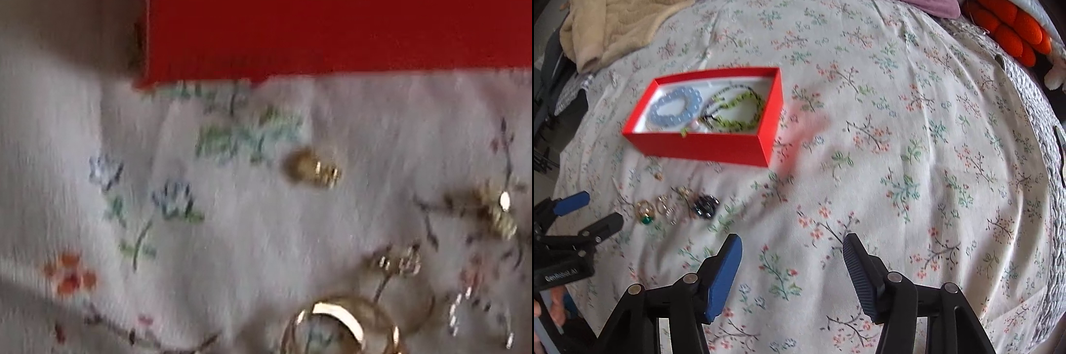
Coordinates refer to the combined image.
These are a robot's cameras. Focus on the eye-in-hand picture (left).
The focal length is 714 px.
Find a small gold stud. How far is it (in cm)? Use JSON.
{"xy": [314, 170], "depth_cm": 17.6}
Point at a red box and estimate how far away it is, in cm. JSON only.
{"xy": [403, 3], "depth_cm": 15.7}
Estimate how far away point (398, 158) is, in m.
0.178
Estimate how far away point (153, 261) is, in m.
0.163
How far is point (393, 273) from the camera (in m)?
0.168
